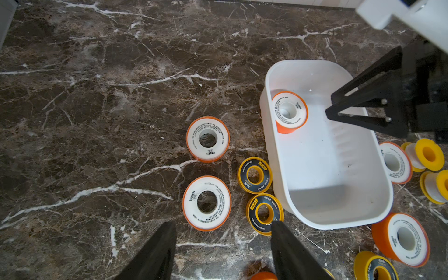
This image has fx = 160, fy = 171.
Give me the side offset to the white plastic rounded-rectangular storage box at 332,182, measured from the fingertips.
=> 198 millimeters to the right
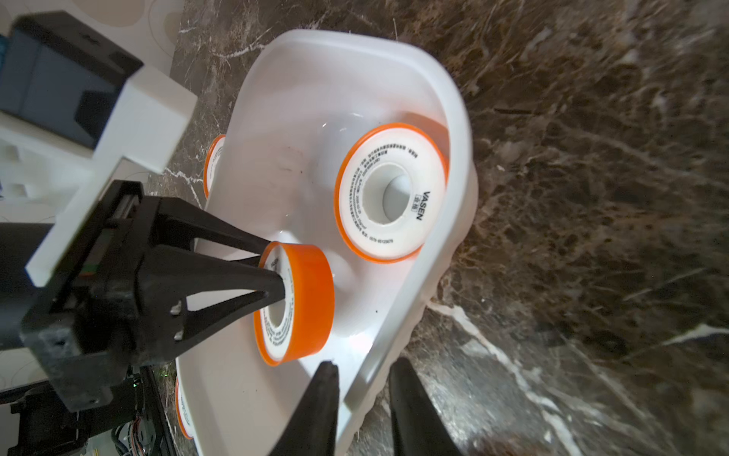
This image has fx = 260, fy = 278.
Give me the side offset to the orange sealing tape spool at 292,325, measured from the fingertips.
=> 40 millimeters to the left
